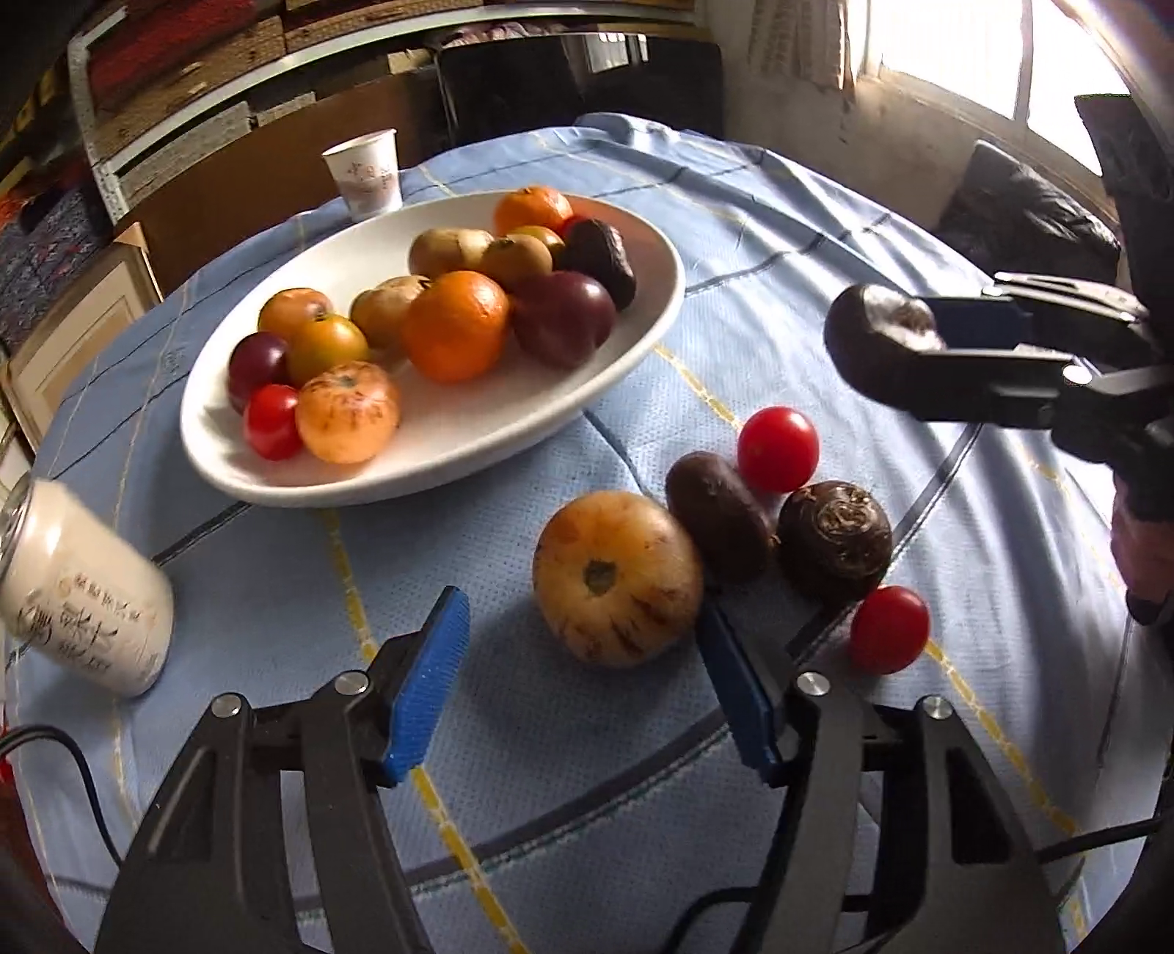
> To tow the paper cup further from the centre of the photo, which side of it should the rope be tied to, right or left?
Left
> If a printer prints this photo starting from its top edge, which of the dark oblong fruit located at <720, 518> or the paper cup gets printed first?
The paper cup
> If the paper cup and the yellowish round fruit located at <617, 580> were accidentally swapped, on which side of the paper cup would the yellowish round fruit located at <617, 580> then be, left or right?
Left
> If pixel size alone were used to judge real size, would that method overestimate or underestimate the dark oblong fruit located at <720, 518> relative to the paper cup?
Overestimate
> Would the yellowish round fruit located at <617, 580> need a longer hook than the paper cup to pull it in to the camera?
No
